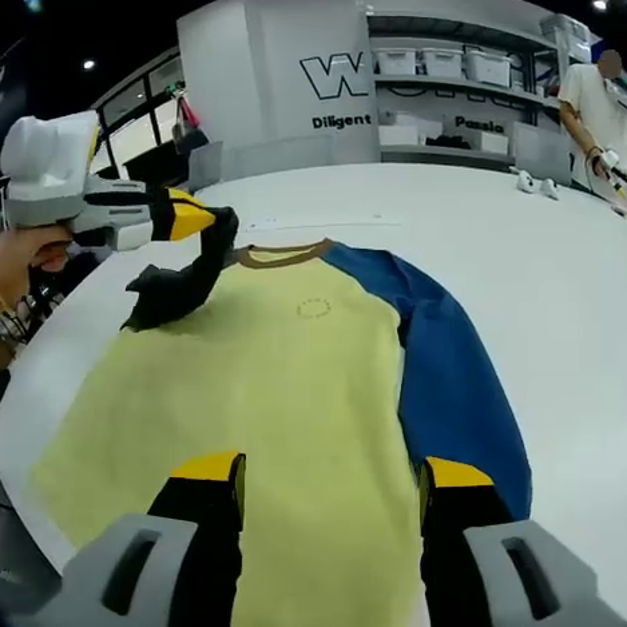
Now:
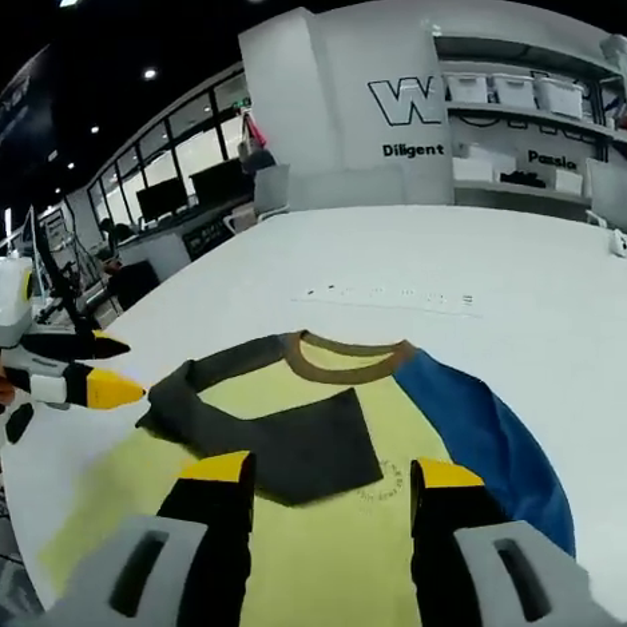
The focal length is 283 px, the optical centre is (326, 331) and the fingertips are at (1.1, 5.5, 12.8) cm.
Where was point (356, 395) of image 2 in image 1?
[292, 271]
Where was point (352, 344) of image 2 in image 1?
[288, 247]
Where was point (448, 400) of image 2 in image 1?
[362, 264]
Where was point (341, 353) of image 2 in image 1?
[280, 252]
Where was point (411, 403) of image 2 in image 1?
[333, 268]
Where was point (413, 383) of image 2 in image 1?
[334, 258]
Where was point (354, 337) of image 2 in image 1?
[289, 244]
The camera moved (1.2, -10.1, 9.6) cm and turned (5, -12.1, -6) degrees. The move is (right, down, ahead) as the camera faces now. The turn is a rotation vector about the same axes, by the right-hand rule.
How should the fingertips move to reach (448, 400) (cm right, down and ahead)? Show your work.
In image 1: (362, 264)
Lens distortion: too large to triangulate
Estimated depth: about 21.6 cm
Right of the camera: about 10.2 cm
Down from the camera: about 5.8 cm
From the fingertips = (right, down, depth) - fingertips = (10.2, 5.8, 21.6) - (1.1, 5.5, 12.8) = (9.1, 0.3, 8.8) cm
Would closing now pinch that exact spot? no
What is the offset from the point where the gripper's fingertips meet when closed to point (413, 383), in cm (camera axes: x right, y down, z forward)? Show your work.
In image 1: (334, 258)
Lens distortion: small
Corrected for the turn = (334, 258) rotated by (-5, 12.1, 6) degrees = (401, 286)
Shift in y = 286 - 383 = -97 px
Pixels from centre = 286 - 331 = -45 px
Depth = (focal length * move down - pixels from centre * move ahead) / shift = (283 * (-10.1) - (-45) * 9.6) / (-97) = (-2858.3 - (-432)) / (-97) = -2426.3 / (-97) = 25.0 cm
Right of the camera: about 8.1 cm
Down from the camera: about 4.8 cm
From the fingertips = (right, down, depth) - fingertips = (8.1, 4.8, 25.0) - (1.1, 5.5, 12.8) = (7.0, -0.7, 12.2) cm
Would closing now pinch that exact spot? no
